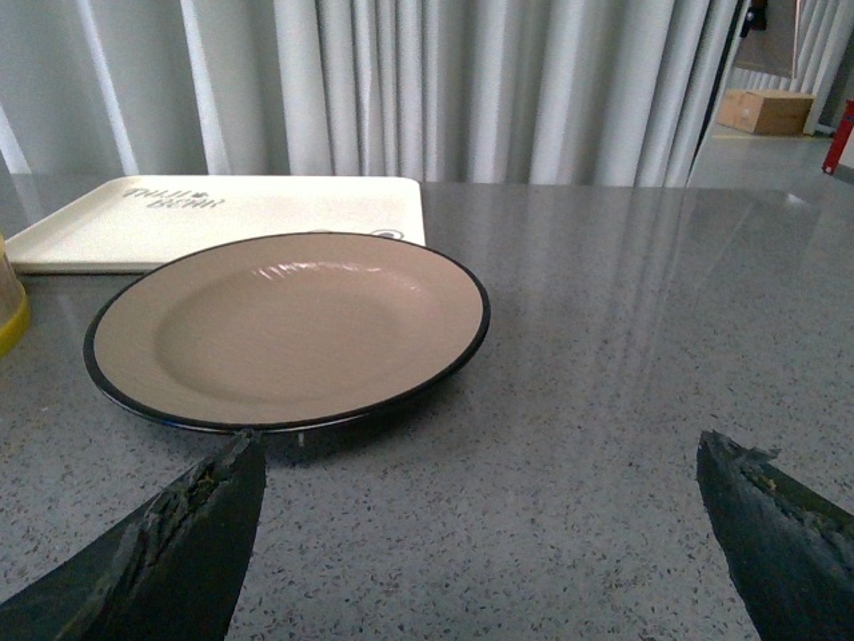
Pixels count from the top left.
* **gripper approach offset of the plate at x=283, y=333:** 0.22 metres
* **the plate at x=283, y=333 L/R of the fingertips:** Left
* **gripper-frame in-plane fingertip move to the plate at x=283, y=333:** Left by 0.10 metres, down by 0.10 metres
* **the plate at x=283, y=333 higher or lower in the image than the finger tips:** Higher
